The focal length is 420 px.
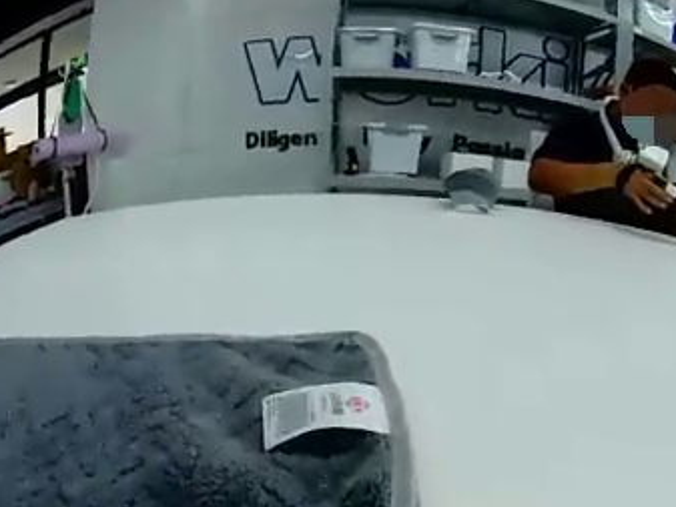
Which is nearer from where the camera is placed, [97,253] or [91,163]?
[97,253]

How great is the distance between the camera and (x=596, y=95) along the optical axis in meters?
2.25

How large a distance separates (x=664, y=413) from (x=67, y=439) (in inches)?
12.56

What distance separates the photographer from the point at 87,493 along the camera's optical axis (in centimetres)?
11.4

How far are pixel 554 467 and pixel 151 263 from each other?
46.2cm

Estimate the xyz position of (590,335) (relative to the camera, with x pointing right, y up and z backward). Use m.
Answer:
(0.190, -0.054, -0.275)

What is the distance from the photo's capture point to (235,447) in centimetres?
13.9

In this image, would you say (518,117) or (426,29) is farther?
(518,117)

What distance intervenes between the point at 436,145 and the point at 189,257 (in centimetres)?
229.8

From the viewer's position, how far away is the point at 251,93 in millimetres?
2534

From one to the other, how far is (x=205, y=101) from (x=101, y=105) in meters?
0.72

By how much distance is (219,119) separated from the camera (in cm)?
256.3

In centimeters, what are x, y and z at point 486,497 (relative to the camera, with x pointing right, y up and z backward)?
(5.5, -9.1, -13.2)

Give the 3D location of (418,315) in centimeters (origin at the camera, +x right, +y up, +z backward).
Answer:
(5.9, -4.6, -30.6)

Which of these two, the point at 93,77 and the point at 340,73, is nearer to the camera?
the point at 340,73

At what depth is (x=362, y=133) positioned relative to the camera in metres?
2.54

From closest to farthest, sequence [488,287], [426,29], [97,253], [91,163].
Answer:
[488,287] → [97,253] → [426,29] → [91,163]

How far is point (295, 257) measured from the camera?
466mm

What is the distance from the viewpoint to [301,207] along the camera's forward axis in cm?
82.6

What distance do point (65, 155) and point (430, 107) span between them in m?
2.11

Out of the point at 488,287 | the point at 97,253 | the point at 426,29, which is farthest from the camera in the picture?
the point at 426,29

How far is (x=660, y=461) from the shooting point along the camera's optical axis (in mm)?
139

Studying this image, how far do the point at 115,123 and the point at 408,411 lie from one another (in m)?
2.86
